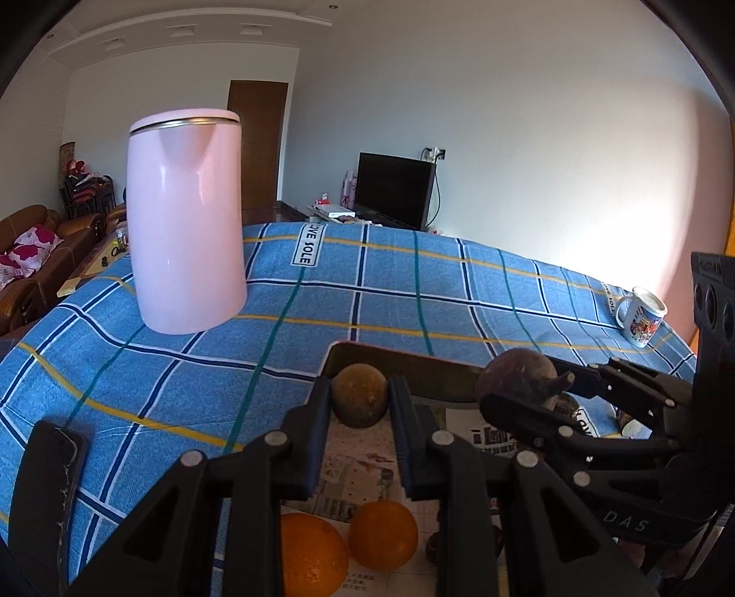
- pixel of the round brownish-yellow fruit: (x=359, y=401)
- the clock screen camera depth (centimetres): Not in view.
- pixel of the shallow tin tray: (x=404, y=363)
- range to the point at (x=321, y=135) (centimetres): 269.7
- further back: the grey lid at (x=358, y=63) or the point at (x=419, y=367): Not in this picture.
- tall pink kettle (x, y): (x=186, y=221)
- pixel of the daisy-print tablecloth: Not found.
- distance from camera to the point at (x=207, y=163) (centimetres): 19.1
